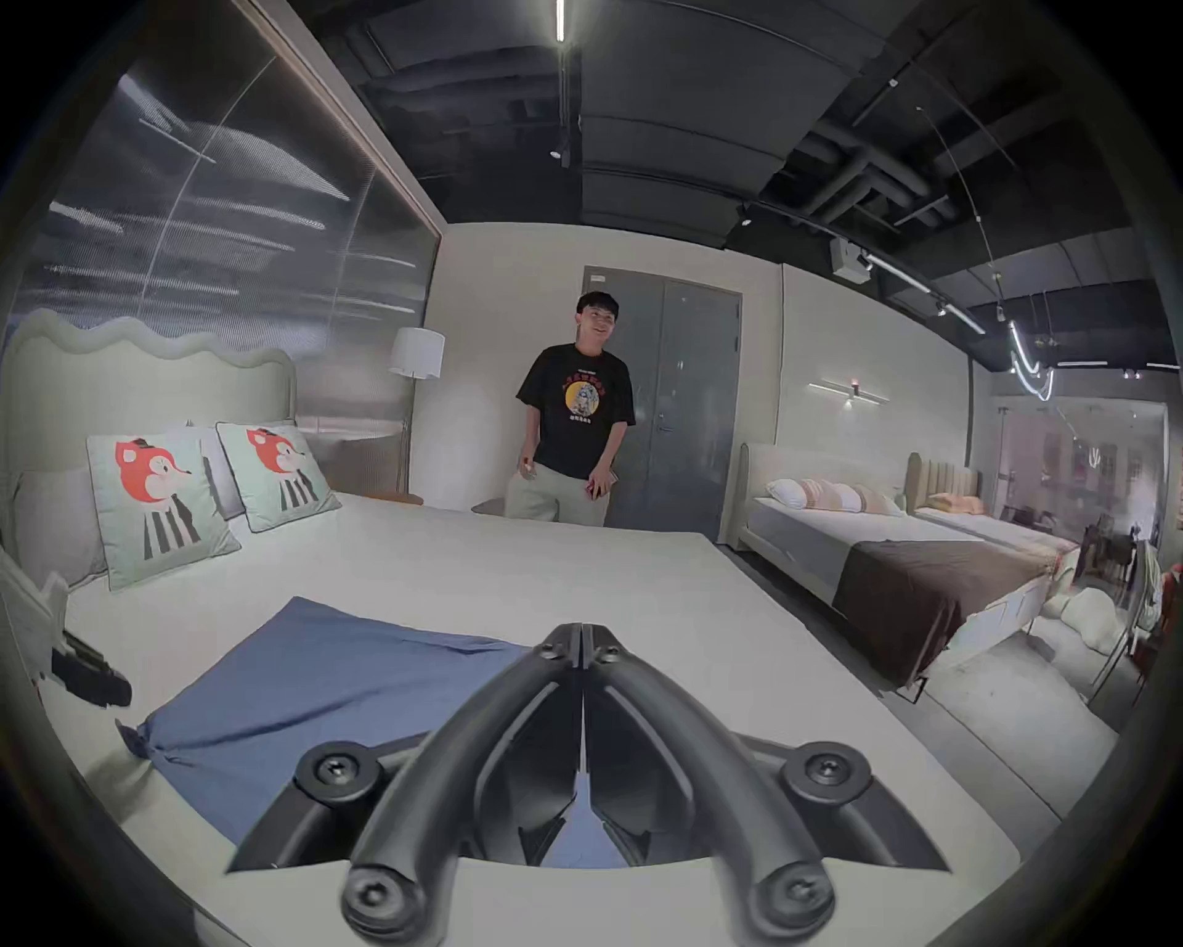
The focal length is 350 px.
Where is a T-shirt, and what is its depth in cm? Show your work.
Position in the image: (581, 393)
Edge pixels: (546, 466), (606, 352)
Apparent size = sqrt((606 - 546)^2 + (466 - 352)^2) = 129 px
True size ≈ 60.0 cm
Distance from the camera = focal length * true size / apparent size = 350 * 60.0 / 129 = 162.8 cm
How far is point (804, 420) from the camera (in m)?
2.89
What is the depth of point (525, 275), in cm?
268.0
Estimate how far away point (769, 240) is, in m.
2.71
